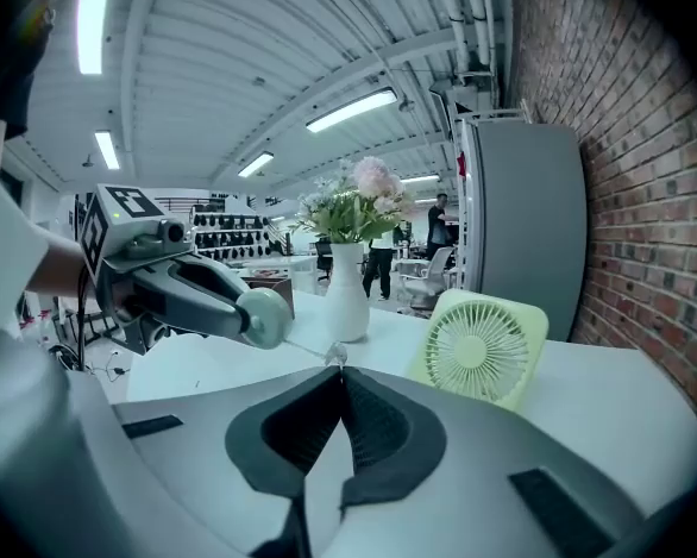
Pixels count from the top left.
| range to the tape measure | 0.13m |
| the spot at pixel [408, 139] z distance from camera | 2.72m |
